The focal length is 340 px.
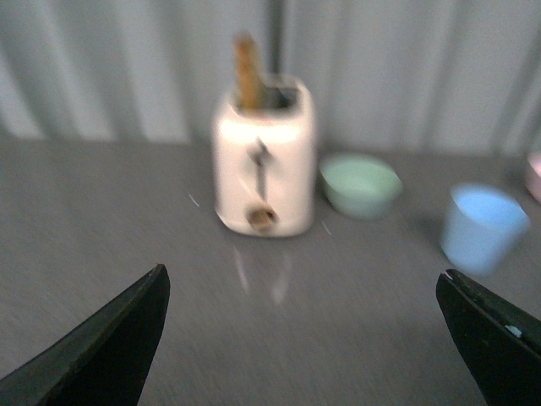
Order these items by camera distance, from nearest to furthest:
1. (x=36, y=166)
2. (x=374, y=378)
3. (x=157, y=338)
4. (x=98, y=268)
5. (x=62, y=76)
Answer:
1. (x=157, y=338)
2. (x=374, y=378)
3. (x=98, y=268)
4. (x=36, y=166)
5. (x=62, y=76)

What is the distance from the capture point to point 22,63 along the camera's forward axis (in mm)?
675

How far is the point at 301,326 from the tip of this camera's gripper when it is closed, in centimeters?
27.3

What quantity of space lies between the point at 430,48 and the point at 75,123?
29.19 inches

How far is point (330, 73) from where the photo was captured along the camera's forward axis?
25.51 inches

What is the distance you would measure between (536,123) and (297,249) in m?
0.59

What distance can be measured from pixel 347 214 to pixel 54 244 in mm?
416

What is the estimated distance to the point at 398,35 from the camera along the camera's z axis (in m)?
0.59

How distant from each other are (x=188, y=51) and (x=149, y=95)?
0.13 m

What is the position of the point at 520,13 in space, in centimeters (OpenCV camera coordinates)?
(41.8, -32.5, 56.0)

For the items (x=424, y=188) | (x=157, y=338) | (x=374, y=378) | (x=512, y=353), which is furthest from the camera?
(x=424, y=188)

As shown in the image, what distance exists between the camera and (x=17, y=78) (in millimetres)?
690

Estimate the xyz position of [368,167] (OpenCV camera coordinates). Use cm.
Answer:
(16.9, -6.9, 57.5)

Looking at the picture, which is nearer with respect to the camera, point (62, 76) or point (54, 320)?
point (54, 320)

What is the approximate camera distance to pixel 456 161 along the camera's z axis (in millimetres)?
676

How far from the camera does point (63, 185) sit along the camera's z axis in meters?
0.58

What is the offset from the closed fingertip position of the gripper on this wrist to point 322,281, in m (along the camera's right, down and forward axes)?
(0.054, 0.067, 0.303)

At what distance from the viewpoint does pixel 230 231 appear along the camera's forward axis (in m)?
0.48

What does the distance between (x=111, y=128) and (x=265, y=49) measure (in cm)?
38.5

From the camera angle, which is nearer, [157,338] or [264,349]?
[157,338]

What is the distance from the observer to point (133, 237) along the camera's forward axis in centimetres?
46.6

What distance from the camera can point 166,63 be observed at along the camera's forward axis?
2.136 feet

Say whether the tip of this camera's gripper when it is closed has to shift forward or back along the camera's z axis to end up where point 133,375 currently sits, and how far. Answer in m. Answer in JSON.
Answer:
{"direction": "back", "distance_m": 0.020}

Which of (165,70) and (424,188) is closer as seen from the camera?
(424,188)

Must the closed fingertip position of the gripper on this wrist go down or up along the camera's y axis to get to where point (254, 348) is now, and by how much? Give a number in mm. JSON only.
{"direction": "down", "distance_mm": 117}

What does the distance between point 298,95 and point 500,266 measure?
1.143ft

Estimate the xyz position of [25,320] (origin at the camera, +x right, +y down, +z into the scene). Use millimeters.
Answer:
(-259, 120, 354)
